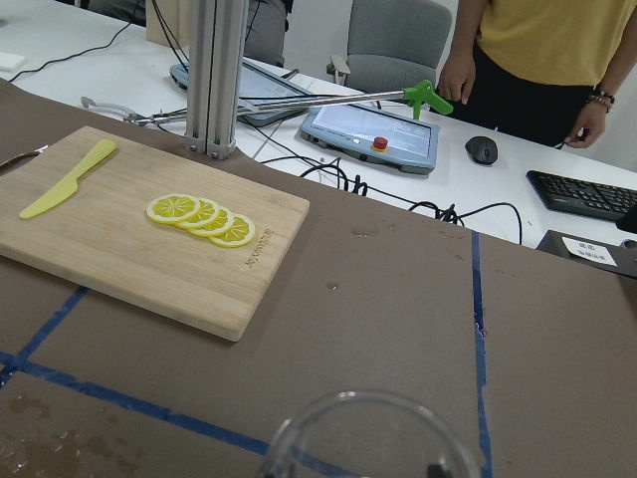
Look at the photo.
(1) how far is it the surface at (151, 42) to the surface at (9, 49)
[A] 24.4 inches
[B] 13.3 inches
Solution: B
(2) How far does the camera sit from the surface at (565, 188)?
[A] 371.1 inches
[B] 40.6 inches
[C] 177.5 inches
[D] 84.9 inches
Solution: B
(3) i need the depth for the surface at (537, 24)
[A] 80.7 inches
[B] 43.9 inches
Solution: B
